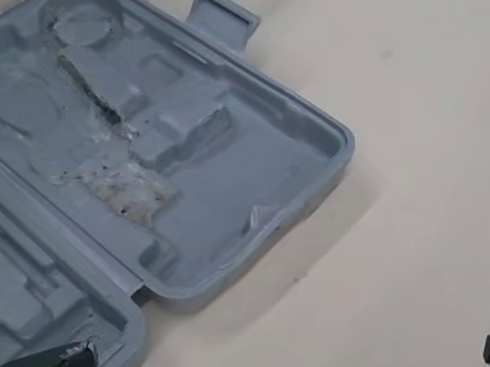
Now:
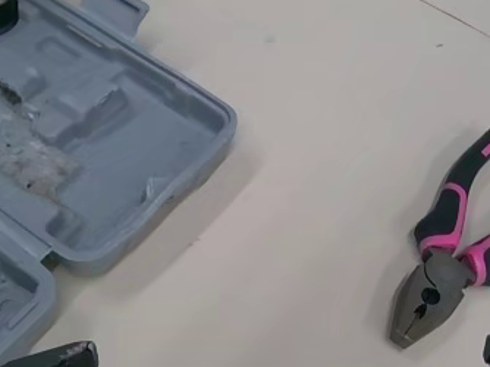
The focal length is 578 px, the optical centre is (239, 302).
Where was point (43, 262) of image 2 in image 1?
[133, 297]
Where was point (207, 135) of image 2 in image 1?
[320, 159]
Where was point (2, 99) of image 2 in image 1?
[101, 118]
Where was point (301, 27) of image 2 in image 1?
[425, 40]
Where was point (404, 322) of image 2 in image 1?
out of view
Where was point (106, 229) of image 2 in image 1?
[203, 262]
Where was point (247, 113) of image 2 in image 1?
[363, 136]
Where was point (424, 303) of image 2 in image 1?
out of view
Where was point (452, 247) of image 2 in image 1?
out of view
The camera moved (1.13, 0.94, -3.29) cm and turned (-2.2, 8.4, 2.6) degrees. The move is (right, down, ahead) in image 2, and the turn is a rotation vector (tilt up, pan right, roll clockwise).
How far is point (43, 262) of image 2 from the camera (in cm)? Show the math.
Same point in image 1: (133, 297)
Lens distortion: small
Without the rotation = (133, 297) rotated by (2.2, -8.4, -2.6) degrees = (42, 281)
Parallax in y = 281 - 262 = 19 px
Pixels from centre = 281 - 302 = -21 px
Depth = (focal length · move down - pixels from centre · move ahead) / parallax = (578 · 0.94 - (-21) · (-3.29)) / 19 = (543.32 - 69.09) / 19 = 474.23 / 19 = 25.0 cm
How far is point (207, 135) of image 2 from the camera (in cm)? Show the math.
Same point in image 1: (320, 159)
Lens distortion: small
Without the rotation = (320, 159) rotated by (2.2, -8.4, -2.6) degrees = (228, 135)
Parallax in x = 228 - 207 = 21 px
Pixels from centre = 228 - 239 = -11 px
Depth = (focal length · move right - pixels from centre · move ahead) / parallax = (578 · 1.13 - (-11) · (-3.29)) / 21 = (653.14 - 36.19) / 21 = 616.95 / 21 = 29.4 cm
